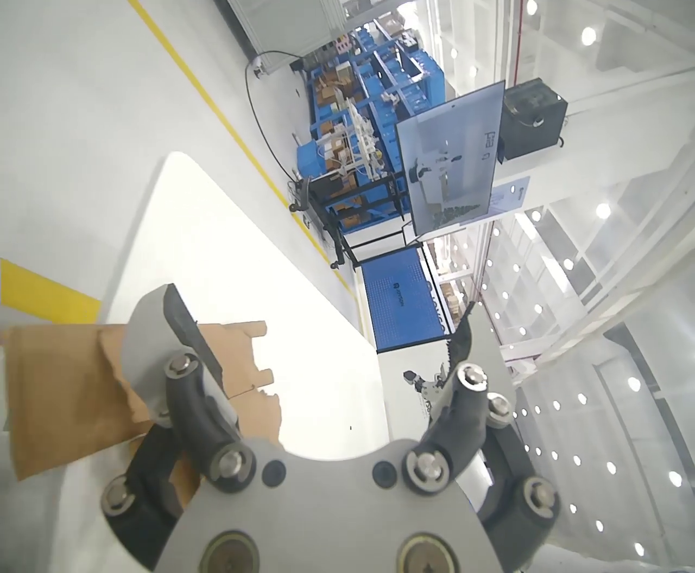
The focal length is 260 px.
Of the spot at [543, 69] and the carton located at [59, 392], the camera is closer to the carton located at [59, 392].
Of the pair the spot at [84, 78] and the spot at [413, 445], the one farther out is the spot at [84, 78].
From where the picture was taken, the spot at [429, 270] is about 386 centimetres away.
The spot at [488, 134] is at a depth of 202 centimetres.
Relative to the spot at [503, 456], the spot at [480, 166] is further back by 221 centimetres.
